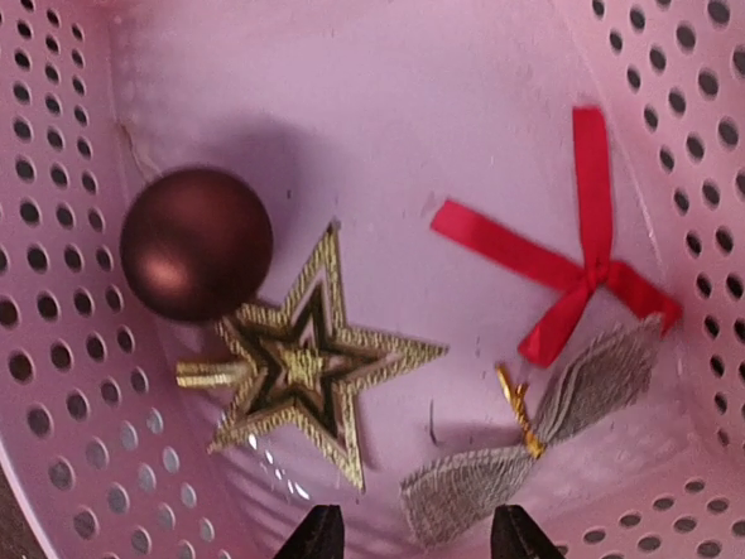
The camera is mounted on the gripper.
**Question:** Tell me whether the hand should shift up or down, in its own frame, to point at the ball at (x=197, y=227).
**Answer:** For pointing at the ball at (x=197, y=227), the required vertical shift in the gripper's own frame is up.

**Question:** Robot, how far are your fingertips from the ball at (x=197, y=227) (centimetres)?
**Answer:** Roughly 9.8 cm.

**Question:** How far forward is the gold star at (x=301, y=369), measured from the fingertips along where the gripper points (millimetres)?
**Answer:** 63 mm or so.

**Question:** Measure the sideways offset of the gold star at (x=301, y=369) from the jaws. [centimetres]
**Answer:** 4.1 cm to the left to line up with the gold star at (x=301, y=369).

